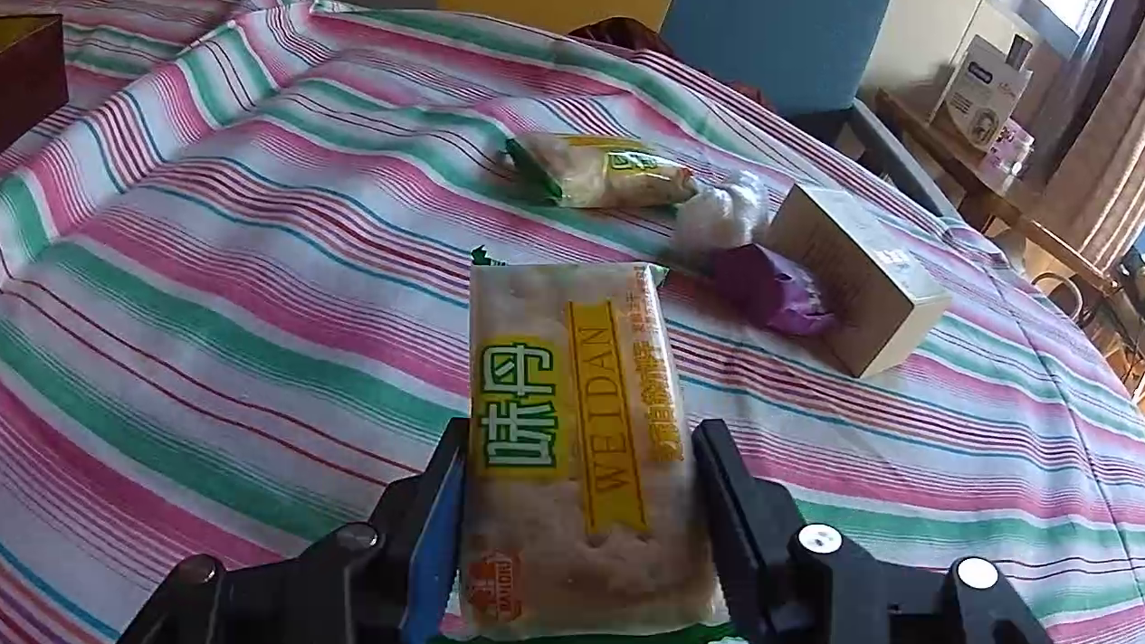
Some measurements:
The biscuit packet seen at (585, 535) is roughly 4.4 centimetres across.
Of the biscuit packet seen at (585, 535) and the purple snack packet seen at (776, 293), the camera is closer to the biscuit packet.
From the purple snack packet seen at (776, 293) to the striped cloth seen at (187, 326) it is 22.5 centimetres.
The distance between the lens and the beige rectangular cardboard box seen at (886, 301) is 23.9 centimetres.
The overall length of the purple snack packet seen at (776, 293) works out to 5.7 centimetres.
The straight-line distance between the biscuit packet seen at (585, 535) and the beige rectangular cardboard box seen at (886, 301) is 20.9 centimetres.
